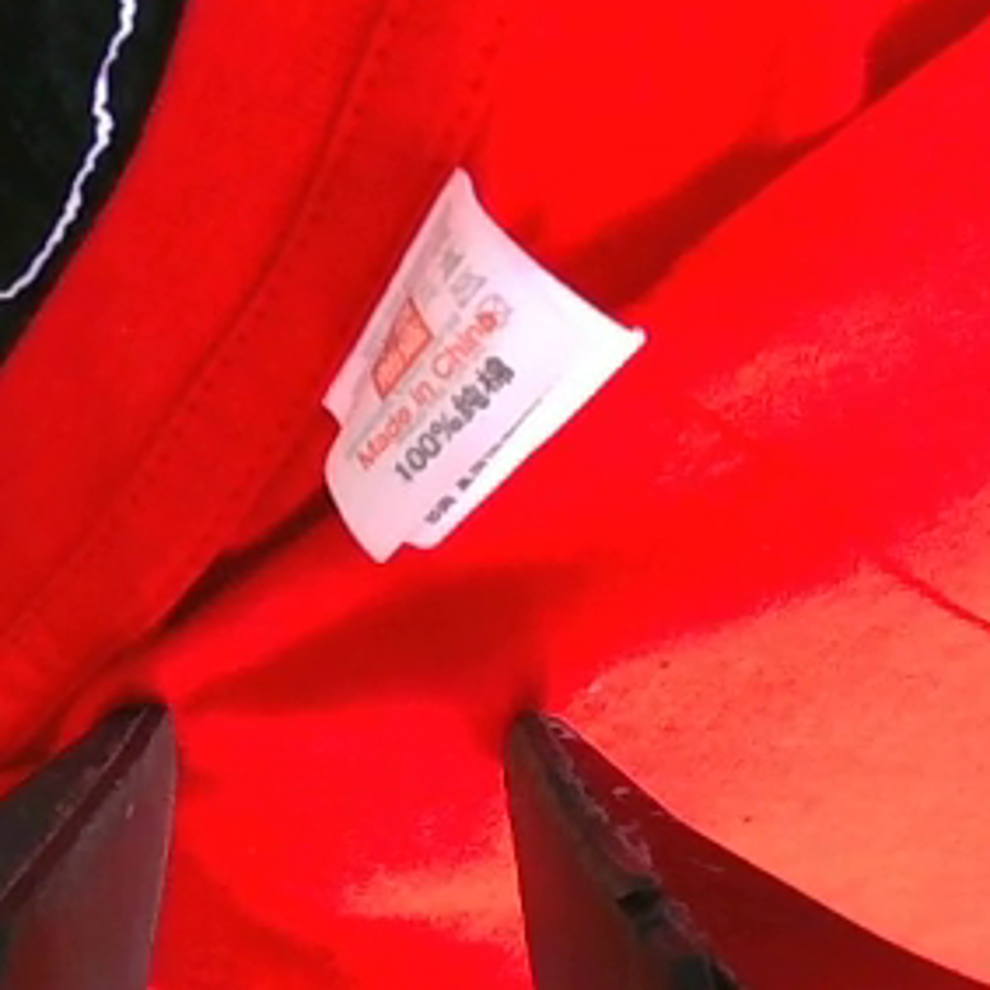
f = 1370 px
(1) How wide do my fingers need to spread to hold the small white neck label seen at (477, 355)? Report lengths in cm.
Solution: 1.9 centimeters, roughly.
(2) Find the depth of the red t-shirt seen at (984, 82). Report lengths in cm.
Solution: Approximately 12.1 centimeters.
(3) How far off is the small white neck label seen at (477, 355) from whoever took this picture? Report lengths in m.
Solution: I'd estimate 0.117 meters.
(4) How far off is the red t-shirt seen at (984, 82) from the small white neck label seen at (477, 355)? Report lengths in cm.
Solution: 5.3 centimeters
